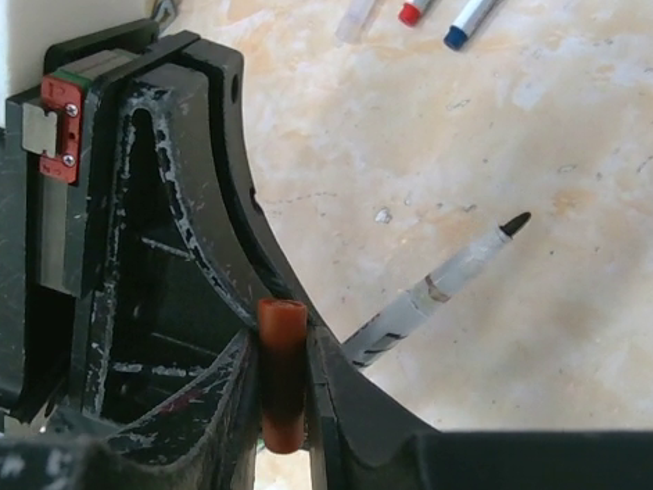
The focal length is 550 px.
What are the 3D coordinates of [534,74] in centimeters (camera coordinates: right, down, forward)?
(9.4, -7.7, 25.3)

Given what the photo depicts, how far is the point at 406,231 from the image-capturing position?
26.6cm

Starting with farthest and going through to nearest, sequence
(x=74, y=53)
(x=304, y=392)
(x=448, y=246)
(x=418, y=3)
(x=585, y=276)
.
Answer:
(x=418, y=3) > (x=448, y=246) > (x=585, y=276) > (x=304, y=392) > (x=74, y=53)

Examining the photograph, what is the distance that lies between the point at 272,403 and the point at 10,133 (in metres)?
0.085

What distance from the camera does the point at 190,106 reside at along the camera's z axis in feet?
0.364

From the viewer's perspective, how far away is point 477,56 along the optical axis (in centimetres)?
27.1

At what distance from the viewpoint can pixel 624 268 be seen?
8.41 inches

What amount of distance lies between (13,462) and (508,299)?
0.223 metres

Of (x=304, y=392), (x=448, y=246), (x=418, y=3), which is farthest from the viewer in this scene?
(x=418, y=3)

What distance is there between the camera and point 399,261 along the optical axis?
0.264 metres

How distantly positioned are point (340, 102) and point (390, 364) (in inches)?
5.81

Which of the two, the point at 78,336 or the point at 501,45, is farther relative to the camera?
the point at 501,45

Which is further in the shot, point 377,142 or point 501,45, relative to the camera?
point 377,142

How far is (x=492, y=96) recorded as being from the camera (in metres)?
0.261

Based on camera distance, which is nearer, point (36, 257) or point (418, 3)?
point (36, 257)

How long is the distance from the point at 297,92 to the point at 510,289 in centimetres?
17.3

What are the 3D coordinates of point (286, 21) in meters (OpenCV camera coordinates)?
(-0.026, -0.141, 0.348)

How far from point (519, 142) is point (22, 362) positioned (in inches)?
8.44

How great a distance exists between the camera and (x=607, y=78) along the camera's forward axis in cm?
23.5

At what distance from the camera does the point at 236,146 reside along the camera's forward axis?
0.471 ft

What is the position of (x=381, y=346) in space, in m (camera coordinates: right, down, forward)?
(0.015, 0.028, 0.150)

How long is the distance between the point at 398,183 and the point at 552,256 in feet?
0.269

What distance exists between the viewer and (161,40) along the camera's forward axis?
0.128m
